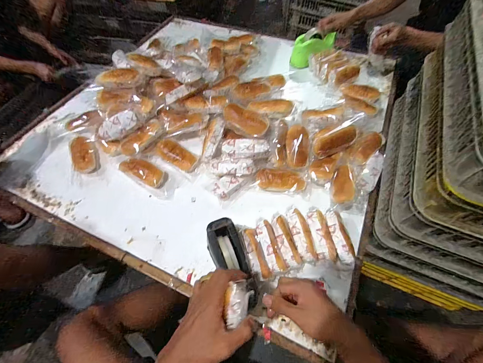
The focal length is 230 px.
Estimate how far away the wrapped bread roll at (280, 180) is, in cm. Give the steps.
Edges: (256, 179), (305, 182)
Physical size ≈ 14.9 cm
Size in pixels = √((305 - 256)² + (182 - 179)²) = 49 px
Depth = focal length · physical size / size in pixels = 230 · 14.9 / 49 = 69.9 cm
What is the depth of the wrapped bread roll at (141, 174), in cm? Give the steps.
Edges: (122, 161), (163, 185)
Physical size ≈ 14.9 cm
Size in pixels = √((163 - 122)² + (185 - 161)²) = 48 px
Depth = focal length · physical size / size in pixels = 230 · 14.9 / 48 = 71.4 cm
